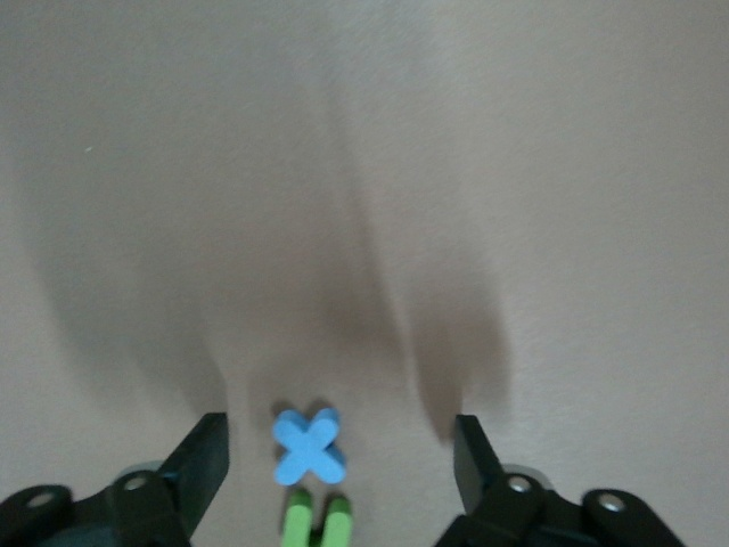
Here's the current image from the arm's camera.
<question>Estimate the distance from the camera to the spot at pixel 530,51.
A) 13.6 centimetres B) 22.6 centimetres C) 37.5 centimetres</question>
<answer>A) 13.6 centimetres</answer>
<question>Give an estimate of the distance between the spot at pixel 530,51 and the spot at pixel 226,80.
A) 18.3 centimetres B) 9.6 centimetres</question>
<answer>B) 9.6 centimetres</answer>
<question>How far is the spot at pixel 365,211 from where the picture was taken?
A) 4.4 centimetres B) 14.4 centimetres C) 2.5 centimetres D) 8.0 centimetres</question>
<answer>B) 14.4 centimetres</answer>
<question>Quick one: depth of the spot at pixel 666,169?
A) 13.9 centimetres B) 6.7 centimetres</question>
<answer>A) 13.9 centimetres</answer>
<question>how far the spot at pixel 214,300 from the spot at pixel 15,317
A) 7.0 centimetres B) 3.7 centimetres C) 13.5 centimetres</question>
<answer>A) 7.0 centimetres</answer>
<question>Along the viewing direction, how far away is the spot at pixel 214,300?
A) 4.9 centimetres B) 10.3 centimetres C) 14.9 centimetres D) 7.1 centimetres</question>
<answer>C) 14.9 centimetres</answer>
